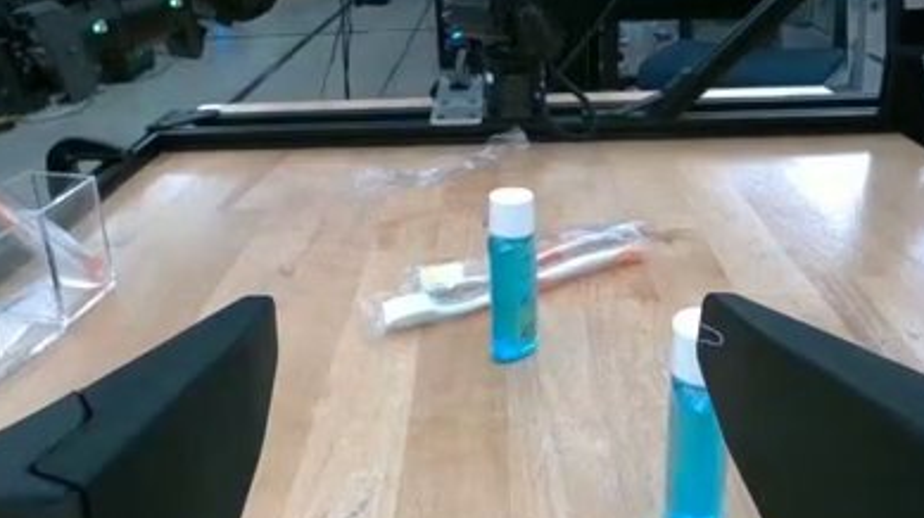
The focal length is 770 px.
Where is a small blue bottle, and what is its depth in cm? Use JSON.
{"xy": [514, 253], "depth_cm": 38.5}
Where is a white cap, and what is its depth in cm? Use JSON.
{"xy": [514, 198], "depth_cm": 38.4}
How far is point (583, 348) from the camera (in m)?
0.415
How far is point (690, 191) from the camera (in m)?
0.609
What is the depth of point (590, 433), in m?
0.350
